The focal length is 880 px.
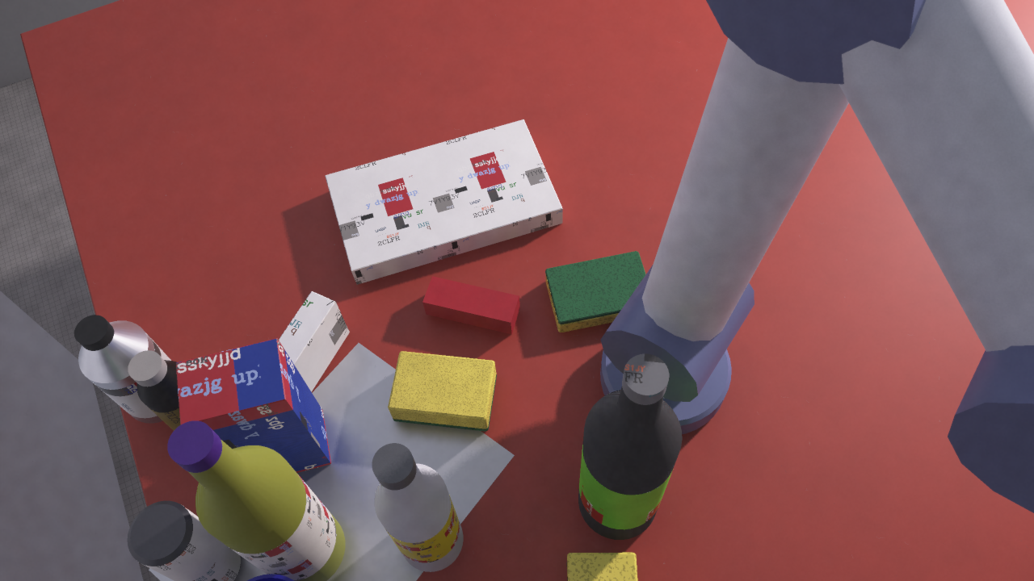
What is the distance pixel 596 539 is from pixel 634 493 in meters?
0.156

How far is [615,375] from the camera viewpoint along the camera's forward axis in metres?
0.869

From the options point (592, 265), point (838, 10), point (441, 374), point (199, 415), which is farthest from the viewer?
point (592, 265)

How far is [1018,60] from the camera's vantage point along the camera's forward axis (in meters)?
0.371

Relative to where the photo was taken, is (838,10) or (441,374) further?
(441,374)

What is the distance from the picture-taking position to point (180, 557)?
2.321 ft

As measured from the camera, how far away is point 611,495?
707 mm

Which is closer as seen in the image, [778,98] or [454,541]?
[778,98]

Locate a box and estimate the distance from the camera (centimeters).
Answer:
[442,201], 98.4 centimeters

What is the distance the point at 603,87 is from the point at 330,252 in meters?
0.397

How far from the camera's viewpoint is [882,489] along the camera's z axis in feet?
2.753

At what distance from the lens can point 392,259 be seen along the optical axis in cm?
95.1

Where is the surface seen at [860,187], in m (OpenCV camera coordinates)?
(0.396, -0.119, 1.010)

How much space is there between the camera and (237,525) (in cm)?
63.9

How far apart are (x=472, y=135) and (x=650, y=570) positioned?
524 millimetres

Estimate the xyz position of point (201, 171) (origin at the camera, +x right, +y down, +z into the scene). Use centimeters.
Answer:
(-38.1, -14.4, 105.7)

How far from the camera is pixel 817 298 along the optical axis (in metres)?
0.942

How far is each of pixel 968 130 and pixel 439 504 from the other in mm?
476
